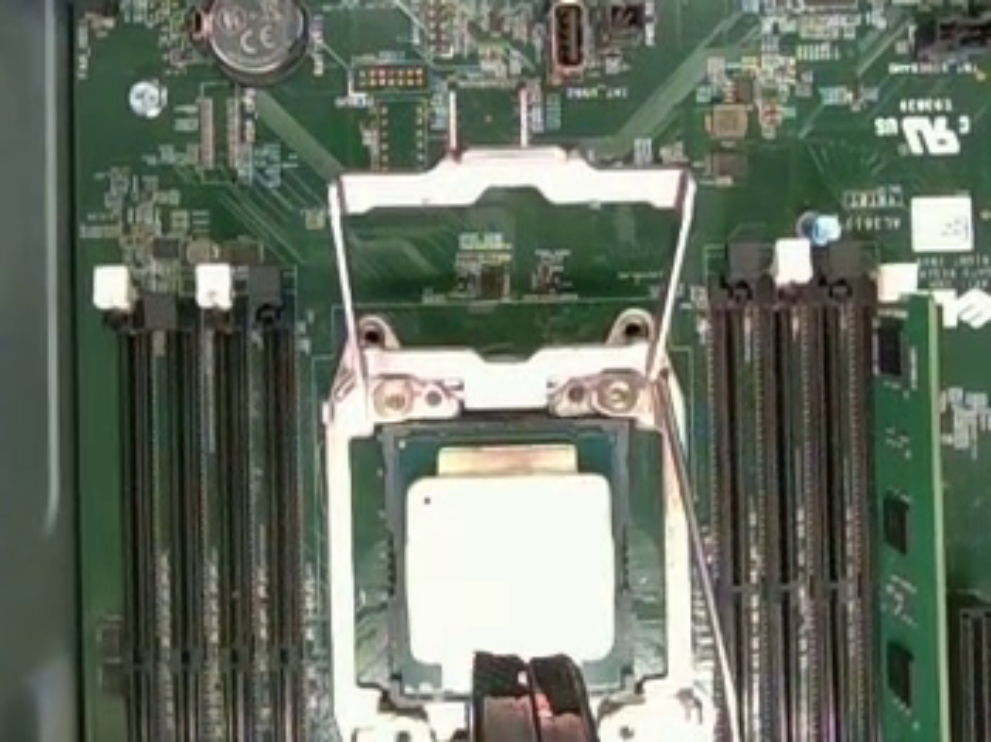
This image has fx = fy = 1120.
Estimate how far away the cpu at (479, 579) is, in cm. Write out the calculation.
True span ≈ 4.2 cm
Endpoints: (406, 581), (613, 576)
Apparent span = sqrt((613 - 406)^2 + (581 - 576)^2) = 207 px
Depth = focal length * true span / apparent span = 1120 * 4.2 / 207 = 22.7 cm
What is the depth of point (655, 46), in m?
0.24
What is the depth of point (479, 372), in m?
0.23
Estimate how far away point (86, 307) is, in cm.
23.7
